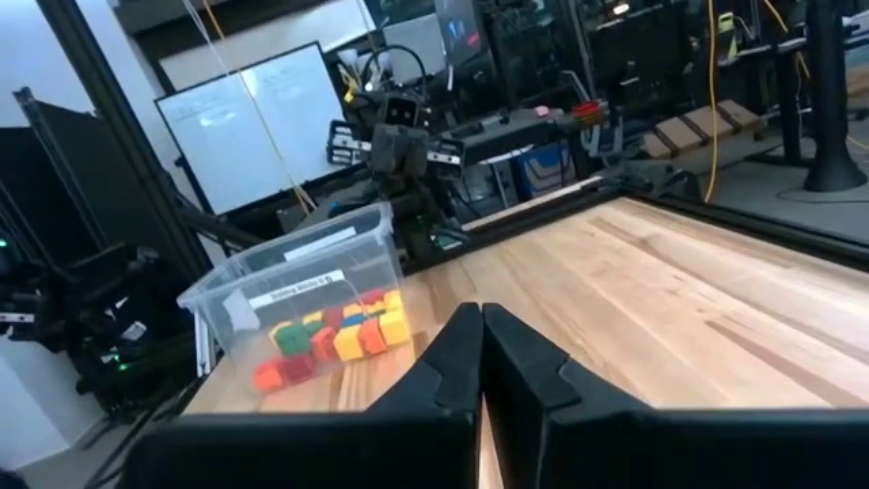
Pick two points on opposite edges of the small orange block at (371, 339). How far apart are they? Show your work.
Physical size ≈ 4.2 cm
Edge pixels: (365, 321), (376, 353)
Size in the image = √((376 - 365)² + (353 - 321)²) = 34 px
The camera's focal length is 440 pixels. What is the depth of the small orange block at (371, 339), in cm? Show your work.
Depth = focal length × physical size / size in the image = 440 × 4.2 / 34 = 54.4 cm
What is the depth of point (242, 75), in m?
3.033
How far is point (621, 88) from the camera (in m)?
2.383
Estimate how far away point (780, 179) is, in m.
2.728
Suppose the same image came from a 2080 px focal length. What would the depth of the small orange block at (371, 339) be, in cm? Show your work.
Depth = focal length × physical size / size in the image = 2080 × 4.2 / 34 = 256.9 cm
